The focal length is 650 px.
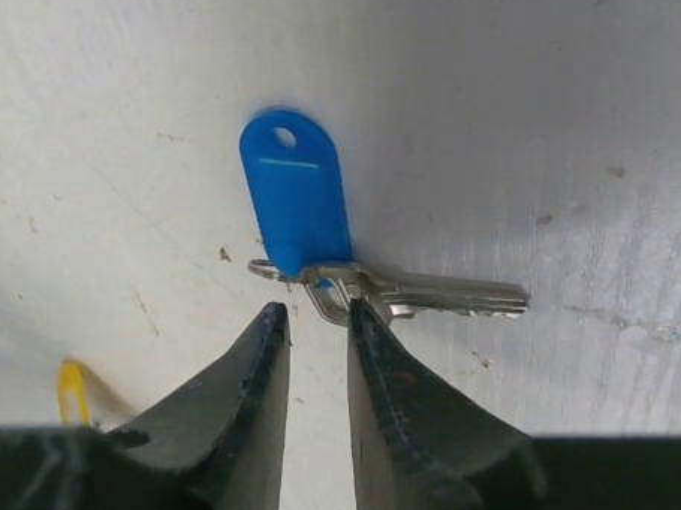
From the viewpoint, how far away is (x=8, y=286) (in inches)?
9.74

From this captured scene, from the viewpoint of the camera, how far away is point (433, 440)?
7.3cm

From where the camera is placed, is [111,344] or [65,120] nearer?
[65,120]

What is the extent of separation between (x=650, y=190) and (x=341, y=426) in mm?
129

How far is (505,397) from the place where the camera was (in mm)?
162

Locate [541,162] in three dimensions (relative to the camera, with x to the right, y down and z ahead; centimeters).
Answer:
(3.5, -1.6, 11.4)

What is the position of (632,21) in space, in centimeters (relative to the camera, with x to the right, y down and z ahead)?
(4.2, -3.3, 9.2)

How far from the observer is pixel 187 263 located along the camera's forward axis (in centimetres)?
18.2

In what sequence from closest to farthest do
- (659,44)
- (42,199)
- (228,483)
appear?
(228,483) → (659,44) → (42,199)

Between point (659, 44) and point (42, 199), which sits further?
point (42, 199)

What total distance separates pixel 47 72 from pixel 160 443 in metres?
0.117

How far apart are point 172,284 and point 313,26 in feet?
0.342

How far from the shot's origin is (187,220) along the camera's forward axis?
16.9 cm

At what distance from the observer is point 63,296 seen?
231mm

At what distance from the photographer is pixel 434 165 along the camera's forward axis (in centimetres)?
12.4

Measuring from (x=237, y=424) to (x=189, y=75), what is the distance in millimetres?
82

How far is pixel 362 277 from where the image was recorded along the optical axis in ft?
0.491

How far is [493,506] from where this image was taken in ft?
0.140

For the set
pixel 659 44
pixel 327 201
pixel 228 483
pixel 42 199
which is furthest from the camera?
pixel 42 199

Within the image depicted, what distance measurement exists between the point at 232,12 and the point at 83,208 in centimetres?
9.3

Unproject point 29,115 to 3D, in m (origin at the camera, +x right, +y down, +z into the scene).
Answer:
(-0.083, -0.037, 0.168)

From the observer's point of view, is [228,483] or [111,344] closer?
[228,483]
